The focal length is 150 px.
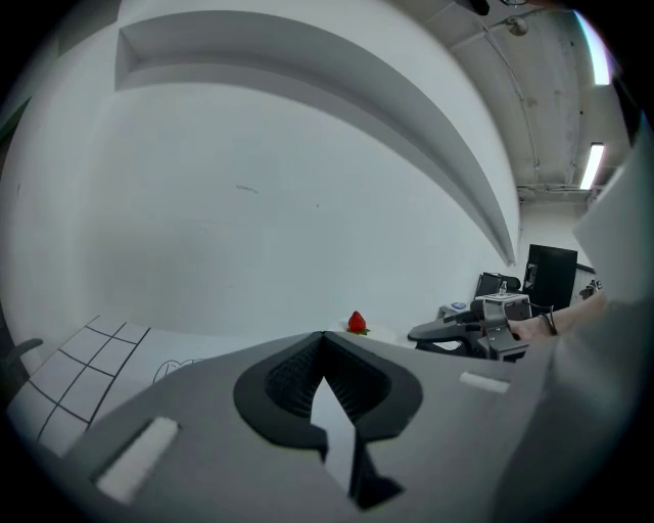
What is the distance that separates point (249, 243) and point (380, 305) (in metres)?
0.420

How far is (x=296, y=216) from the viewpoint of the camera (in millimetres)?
330

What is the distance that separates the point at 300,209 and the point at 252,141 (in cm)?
18.5

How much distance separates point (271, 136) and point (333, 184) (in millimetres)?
180

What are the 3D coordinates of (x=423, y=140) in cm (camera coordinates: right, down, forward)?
(35.4, -43.6, 42.3)

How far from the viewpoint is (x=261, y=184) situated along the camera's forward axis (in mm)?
288

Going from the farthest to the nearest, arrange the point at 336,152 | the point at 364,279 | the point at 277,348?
the point at 364,279 > the point at 336,152 > the point at 277,348

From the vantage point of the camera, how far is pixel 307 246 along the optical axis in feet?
1.151

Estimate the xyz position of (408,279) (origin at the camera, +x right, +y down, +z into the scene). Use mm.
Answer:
(290, 69, 507)

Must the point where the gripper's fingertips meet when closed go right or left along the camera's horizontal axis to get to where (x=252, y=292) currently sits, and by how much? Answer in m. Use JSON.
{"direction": "left", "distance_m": 0.170}

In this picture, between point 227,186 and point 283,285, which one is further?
point 283,285

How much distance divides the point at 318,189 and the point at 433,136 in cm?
47.2

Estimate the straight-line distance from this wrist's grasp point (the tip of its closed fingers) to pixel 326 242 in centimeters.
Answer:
27.5

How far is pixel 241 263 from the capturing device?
0.301 meters

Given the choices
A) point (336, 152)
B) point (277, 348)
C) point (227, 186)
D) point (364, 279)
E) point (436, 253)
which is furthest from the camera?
point (436, 253)

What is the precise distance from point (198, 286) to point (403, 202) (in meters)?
0.591

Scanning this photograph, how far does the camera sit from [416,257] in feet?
1.661

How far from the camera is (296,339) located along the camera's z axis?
0.094m

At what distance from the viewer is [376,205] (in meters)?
0.407

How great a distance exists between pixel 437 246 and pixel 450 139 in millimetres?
407

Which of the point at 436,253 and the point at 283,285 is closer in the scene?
the point at 283,285

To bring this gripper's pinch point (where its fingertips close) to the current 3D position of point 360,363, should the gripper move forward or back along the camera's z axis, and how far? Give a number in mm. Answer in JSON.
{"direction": "back", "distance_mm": 40}

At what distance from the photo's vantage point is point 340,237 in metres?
0.380

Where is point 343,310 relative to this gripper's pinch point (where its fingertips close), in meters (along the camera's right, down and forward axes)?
(0.041, 0.088, 0.310)

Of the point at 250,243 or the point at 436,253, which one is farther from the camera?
the point at 436,253

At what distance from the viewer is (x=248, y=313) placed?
0.321 meters

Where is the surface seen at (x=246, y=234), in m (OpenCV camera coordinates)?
(-0.164, -0.053, 0.296)
